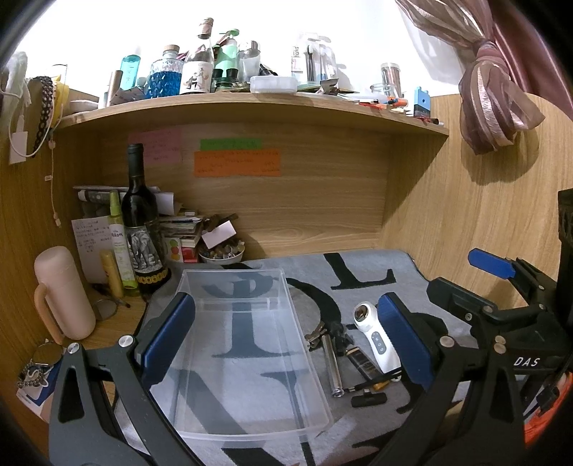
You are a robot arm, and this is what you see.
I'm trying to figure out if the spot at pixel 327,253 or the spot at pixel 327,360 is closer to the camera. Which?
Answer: The spot at pixel 327,360
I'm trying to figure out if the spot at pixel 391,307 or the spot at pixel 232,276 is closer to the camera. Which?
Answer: The spot at pixel 391,307
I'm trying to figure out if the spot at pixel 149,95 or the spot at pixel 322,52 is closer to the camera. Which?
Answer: The spot at pixel 149,95
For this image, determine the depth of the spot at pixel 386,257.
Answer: 52.8 centimeters
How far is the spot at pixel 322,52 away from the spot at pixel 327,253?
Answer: 51.4 centimeters
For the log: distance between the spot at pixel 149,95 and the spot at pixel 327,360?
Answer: 47.4 centimeters
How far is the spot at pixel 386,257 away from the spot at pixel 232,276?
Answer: 39.5 centimeters
